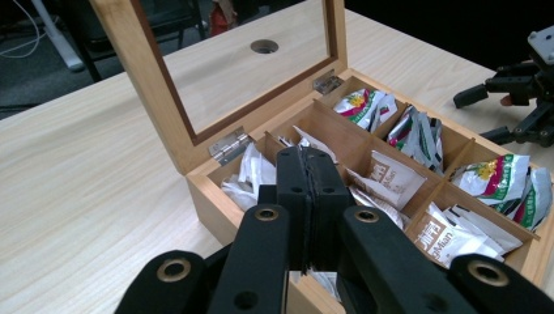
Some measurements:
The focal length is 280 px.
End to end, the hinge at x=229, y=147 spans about thirty-seven millimetres.
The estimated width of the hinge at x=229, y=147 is nineteen millimetres.
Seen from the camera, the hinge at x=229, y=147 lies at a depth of two hundred forty-seven millimetres.
